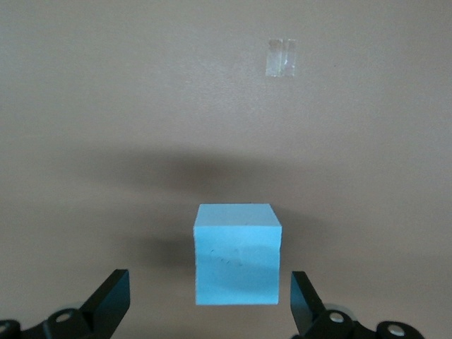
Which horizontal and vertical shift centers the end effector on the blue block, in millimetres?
For the TCP to aim directly at the blue block, the required in-plane correction is 17 millimeters right and 15 millimeters up.
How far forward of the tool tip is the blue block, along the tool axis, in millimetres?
The fingertips would draw even with the blue block after a forward move of 30 millimeters.
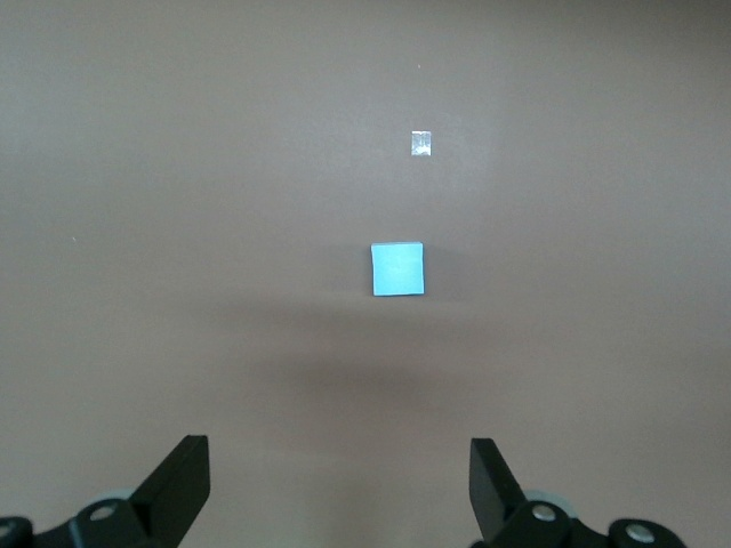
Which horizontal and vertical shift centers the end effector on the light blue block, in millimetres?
For the TCP to aim directly at the light blue block, the required in-plane correction is 43 millimeters right and 53 millimeters up.
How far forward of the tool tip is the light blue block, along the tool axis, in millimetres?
The fingertips would draw even with the light blue block after a forward move of 374 millimeters.
